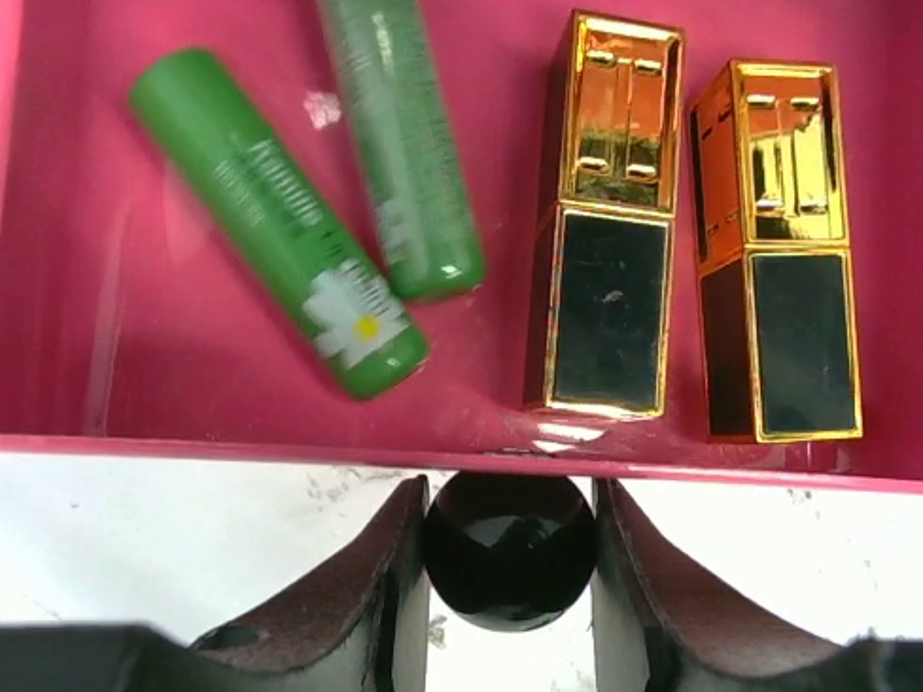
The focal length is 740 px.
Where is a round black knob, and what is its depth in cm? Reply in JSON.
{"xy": [507, 537], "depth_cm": 12.0}
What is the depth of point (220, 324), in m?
0.140
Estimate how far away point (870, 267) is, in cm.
16.2
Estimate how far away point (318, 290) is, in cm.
13.5
